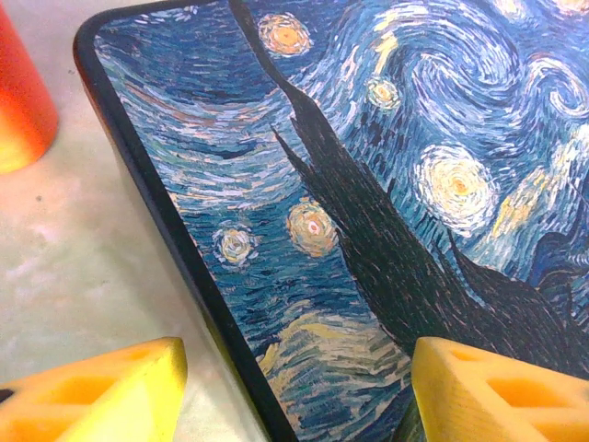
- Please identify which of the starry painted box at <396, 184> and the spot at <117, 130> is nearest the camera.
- The spot at <117, 130>
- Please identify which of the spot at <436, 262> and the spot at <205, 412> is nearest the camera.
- The spot at <436, 262>
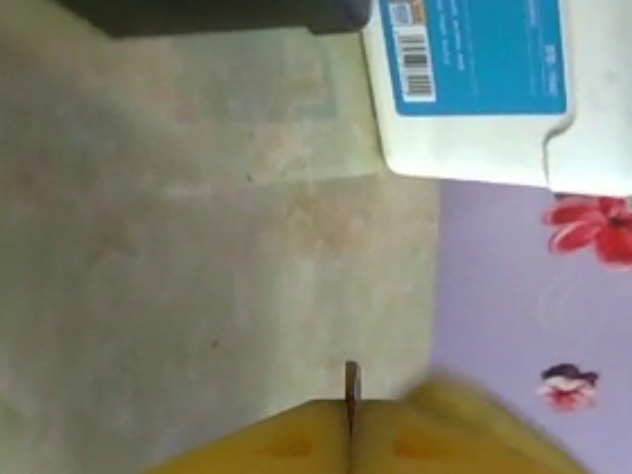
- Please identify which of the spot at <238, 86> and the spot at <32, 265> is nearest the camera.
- The spot at <32, 265>
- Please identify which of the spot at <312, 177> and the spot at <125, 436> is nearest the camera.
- The spot at <125, 436>
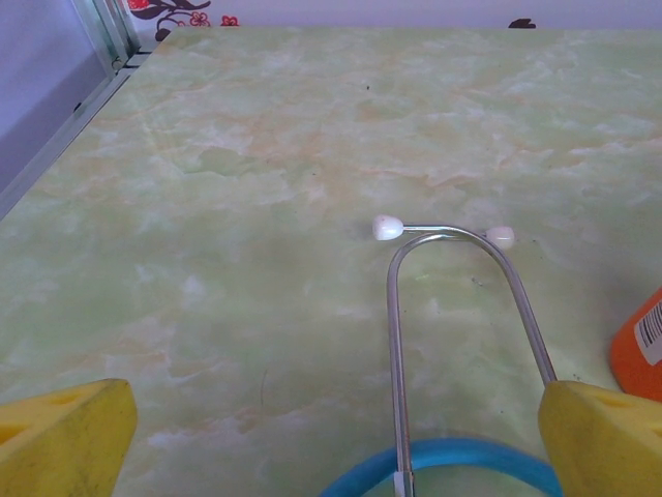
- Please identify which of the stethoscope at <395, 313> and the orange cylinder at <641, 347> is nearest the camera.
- The orange cylinder
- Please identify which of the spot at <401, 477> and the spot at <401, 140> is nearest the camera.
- The spot at <401, 477>
